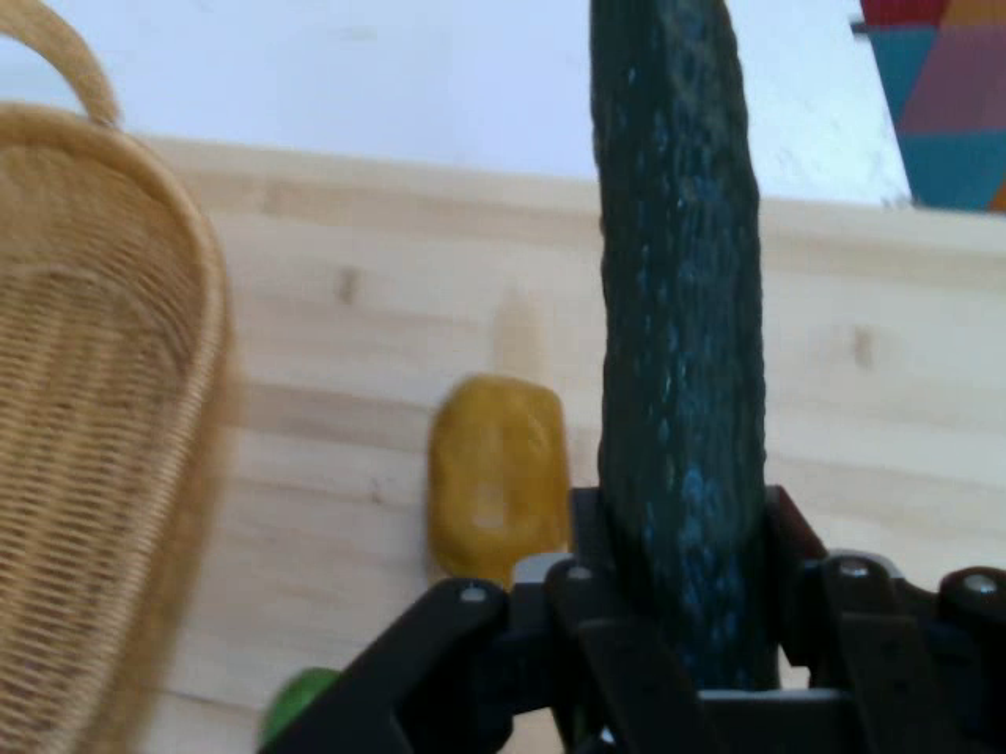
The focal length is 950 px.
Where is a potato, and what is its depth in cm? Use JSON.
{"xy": [499, 476], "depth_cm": 36.3}
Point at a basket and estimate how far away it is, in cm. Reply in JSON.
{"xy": [95, 409], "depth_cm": 44.5}
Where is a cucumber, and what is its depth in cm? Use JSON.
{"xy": [679, 330], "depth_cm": 15.4}
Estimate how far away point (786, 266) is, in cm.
45.3
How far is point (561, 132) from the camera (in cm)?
50.8
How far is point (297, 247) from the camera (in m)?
0.48
